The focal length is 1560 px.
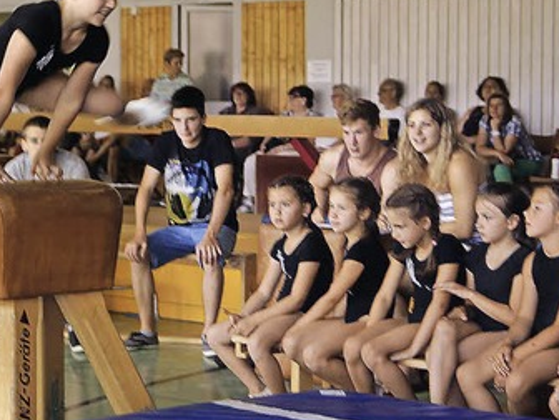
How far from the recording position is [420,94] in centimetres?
1419

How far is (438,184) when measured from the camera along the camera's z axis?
6557 mm

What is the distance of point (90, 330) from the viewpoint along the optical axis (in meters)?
5.31

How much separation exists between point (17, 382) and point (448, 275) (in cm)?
178

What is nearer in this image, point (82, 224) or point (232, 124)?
point (82, 224)

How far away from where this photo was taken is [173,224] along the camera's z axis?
8.28 metres

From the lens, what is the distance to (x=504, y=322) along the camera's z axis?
5749mm

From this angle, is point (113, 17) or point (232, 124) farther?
point (113, 17)

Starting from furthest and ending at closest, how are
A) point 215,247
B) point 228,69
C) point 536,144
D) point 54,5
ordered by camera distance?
point 228,69 > point 536,144 > point 215,247 > point 54,5

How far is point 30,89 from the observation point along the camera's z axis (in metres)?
5.32

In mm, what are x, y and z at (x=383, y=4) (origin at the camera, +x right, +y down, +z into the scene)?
(951, -1883, 14403)

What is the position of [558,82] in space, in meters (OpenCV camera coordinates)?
(2.36, -1.08, 13.39)

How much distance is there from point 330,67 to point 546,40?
7.17 feet

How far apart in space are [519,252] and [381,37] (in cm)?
874

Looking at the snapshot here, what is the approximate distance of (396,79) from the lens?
1442 centimetres

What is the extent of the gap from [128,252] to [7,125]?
2.18m

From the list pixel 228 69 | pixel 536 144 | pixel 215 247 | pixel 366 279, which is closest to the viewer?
pixel 366 279

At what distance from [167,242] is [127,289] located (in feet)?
4.87

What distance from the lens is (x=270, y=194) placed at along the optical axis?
6.62m

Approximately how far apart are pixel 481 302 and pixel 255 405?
3.49 feet

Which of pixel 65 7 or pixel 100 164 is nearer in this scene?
pixel 65 7

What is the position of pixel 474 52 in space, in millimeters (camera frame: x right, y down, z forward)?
(1721, -1386, 13892)

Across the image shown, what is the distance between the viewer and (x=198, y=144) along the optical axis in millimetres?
8122
